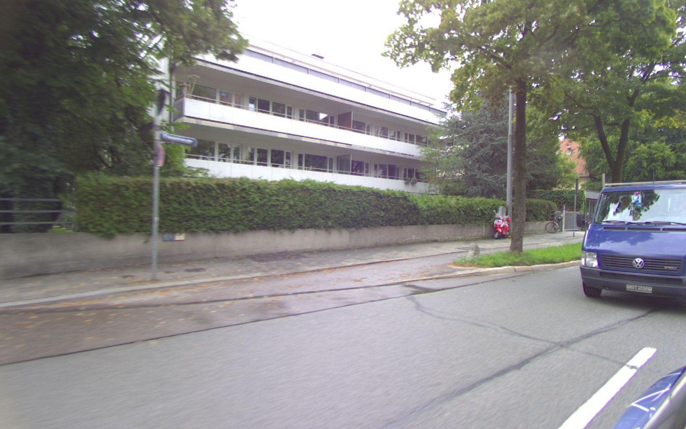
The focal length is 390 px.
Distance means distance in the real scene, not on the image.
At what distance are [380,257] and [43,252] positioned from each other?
807 cm

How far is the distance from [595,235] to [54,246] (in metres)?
10.6

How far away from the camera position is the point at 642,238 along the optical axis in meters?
6.49

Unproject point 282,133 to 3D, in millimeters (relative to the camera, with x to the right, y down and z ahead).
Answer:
(-3367, -4339, 21374)

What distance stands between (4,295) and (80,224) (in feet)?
7.65

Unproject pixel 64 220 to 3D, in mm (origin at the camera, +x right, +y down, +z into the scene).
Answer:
(-5904, 122, 8039)

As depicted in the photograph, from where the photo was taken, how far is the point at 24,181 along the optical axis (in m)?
8.02

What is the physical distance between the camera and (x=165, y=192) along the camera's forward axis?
9.20 metres

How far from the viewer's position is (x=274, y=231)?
1141cm

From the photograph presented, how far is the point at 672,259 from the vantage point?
6.18m

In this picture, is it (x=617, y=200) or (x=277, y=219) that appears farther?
(x=277, y=219)

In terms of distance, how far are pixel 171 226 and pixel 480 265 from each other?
7995 mm

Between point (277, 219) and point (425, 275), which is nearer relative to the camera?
point (425, 275)

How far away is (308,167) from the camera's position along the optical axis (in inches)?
1088

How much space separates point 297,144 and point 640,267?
19.7 metres

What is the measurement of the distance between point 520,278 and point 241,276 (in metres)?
6.59

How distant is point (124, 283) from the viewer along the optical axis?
23.1 ft

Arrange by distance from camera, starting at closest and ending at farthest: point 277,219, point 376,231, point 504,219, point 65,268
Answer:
1. point 65,268
2. point 277,219
3. point 376,231
4. point 504,219

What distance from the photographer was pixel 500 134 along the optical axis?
26.6m

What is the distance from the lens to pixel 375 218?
14.1 metres

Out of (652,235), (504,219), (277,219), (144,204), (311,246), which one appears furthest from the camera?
(504,219)

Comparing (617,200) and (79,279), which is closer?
(79,279)

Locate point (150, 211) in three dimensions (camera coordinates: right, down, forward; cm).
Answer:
(-449, -6, 886)
